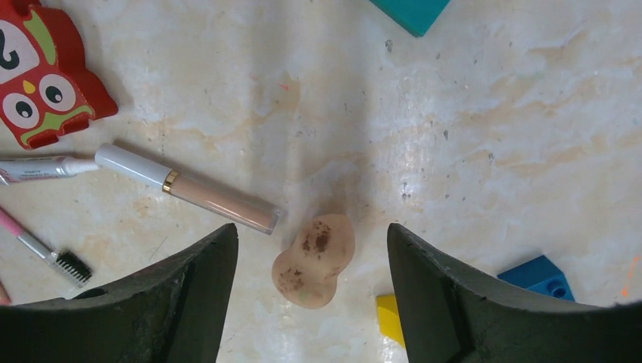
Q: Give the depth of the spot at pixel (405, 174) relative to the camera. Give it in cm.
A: Approx. 18.8 cm
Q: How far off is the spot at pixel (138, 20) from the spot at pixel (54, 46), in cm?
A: Approx. 4.0 cm
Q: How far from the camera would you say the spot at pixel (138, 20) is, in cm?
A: Approx. 16.3 cm
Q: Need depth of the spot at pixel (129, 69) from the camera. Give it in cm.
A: Approx. 17.1 cm
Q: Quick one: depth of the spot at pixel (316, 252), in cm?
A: Approx. 17.1 cm
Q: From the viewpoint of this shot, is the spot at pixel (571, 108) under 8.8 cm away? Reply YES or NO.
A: NO
